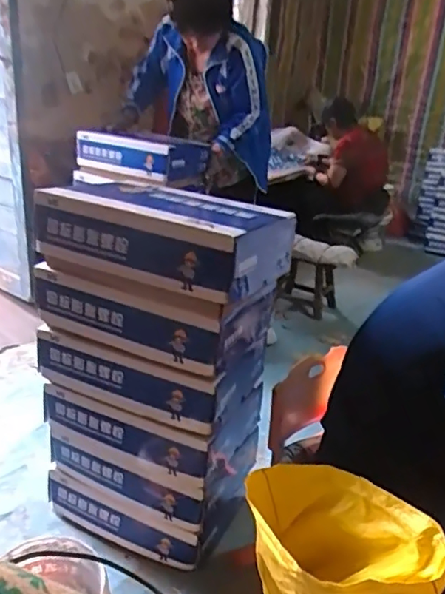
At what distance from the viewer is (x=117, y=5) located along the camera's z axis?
2629mm

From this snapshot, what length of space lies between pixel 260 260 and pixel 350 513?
432mm

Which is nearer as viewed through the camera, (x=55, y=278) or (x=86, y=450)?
(x=55, y=278)

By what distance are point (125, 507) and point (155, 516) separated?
0.080 m

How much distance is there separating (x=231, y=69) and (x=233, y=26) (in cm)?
12.3

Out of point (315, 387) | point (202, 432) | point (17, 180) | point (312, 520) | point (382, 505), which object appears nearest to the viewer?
point (382, 505)

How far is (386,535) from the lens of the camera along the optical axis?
761mm

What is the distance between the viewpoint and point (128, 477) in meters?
1.122

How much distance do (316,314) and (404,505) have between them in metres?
1.727

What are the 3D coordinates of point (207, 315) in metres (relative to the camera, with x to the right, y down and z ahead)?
(-0.026, 0.032, 0.899)

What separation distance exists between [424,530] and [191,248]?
52.7cm

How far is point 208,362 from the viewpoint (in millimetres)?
935

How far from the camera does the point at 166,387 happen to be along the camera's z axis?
999 millimetres

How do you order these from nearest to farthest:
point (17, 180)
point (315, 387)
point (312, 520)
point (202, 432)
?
point (312, 520) → point (202, 432) → point (315, 387) → point (17, 180)

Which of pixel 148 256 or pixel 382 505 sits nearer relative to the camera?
pixel 382 505

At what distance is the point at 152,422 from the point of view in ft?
3.386

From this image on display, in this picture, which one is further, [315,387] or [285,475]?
[315,387]

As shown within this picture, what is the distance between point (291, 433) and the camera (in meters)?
1.143

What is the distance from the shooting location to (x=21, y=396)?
1.787 m

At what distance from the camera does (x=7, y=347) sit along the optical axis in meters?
1.949

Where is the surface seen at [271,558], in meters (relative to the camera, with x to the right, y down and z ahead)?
(0.077, 0.411, 0.821)

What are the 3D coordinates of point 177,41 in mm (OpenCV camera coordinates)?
(-147, -818, 1850)

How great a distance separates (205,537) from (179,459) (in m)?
0.252
